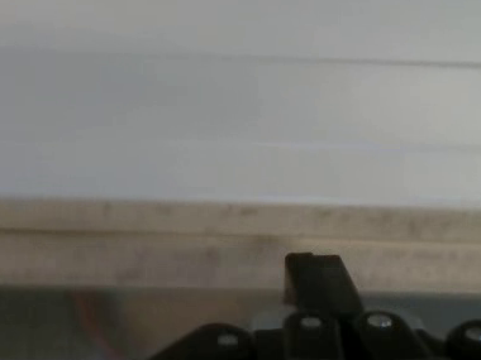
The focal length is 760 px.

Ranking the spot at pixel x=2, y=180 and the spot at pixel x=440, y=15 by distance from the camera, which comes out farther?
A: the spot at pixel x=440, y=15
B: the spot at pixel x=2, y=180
A
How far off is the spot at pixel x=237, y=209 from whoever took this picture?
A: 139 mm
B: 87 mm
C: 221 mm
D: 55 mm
C
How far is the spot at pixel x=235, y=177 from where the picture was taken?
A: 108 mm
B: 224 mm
B
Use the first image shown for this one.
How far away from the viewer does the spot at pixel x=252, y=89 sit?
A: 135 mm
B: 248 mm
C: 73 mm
B
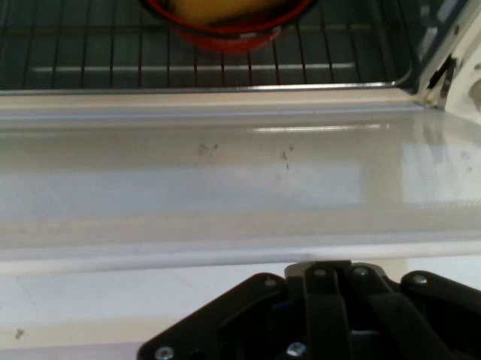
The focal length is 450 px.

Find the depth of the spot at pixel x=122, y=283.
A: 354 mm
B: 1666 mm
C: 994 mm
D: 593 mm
A
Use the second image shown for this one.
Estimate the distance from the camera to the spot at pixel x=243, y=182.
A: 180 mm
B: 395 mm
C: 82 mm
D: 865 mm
B
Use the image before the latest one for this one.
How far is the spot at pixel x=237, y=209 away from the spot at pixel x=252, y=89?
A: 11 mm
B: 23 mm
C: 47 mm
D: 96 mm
C
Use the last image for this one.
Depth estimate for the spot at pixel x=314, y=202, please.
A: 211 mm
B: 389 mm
B
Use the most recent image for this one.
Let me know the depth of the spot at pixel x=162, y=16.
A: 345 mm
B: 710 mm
A
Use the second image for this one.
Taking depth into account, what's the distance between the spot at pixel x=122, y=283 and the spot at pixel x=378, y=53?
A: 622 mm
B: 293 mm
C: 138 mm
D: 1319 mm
B
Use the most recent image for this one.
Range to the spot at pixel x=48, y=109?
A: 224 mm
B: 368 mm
B
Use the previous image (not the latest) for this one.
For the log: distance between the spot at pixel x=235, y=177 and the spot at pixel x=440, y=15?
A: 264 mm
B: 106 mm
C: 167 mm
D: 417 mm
B
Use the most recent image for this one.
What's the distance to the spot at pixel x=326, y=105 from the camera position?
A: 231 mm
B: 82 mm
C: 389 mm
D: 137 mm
C
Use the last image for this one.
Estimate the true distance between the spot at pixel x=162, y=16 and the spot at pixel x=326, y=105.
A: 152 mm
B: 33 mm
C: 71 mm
A
